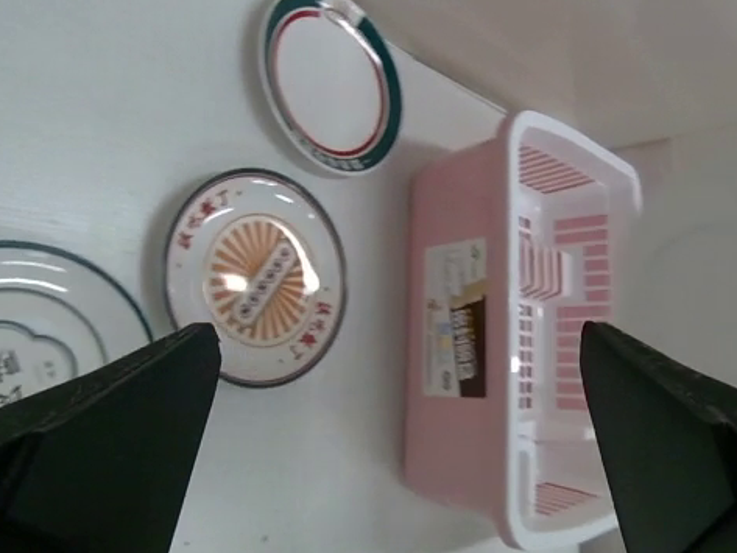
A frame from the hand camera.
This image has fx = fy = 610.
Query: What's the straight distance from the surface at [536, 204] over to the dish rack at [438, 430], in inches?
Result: Close to 15 in.
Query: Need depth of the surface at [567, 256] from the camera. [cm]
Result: I'd estimate 79 cm.
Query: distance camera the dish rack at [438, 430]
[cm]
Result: Approximately 58 cm.
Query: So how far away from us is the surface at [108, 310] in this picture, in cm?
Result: 43 cm from the camera.
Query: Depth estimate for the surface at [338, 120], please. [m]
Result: Estimated at 0.59 m.
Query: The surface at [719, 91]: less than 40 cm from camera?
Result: no
